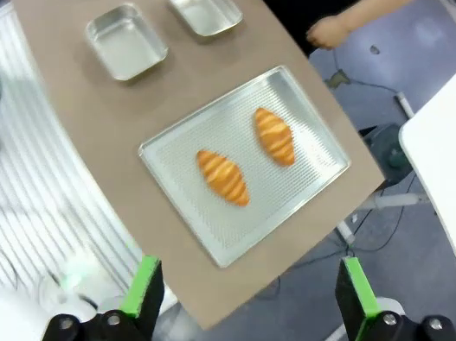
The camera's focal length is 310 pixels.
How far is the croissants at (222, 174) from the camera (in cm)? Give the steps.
Actual span ≈ 12.7 cm
Edge pixels: (210, 151), (239, 206)
Span in pixels = √((239 − 210)² + (206 − 151)²) = 62 px
Depth = focal length × actual span ÷ span in pixels = 310 × 12.7 ÷ 62 = 63.5 cm
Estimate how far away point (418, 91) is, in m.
2.154
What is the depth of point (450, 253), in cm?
202.1
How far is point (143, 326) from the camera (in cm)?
9.6
